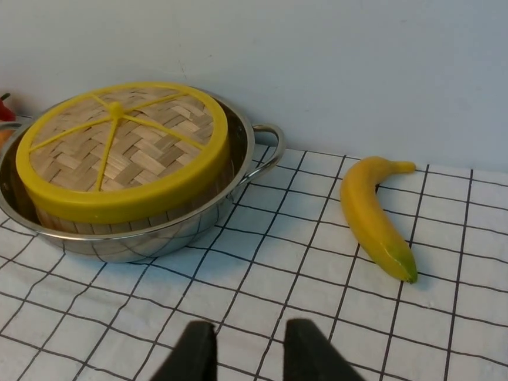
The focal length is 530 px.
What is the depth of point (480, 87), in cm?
54.4
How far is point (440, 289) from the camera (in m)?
0.493
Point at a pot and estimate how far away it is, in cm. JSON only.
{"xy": [141, 244], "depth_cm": 51.3}
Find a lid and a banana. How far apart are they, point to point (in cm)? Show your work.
Lid: at (123, 148), depth ≈ 53.4 cm
Banana: at (379, 238), depth ≈ 50.2 cm
Gap in the image plane ≈ 26.3 cm
Depth gap = 53.4 − 50.2 = 3.2 cm
Distance = √(gap in the image plane² + depth gap²) = √(26.3² + 3.2²) = 26.5 cm
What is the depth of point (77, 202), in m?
0.497
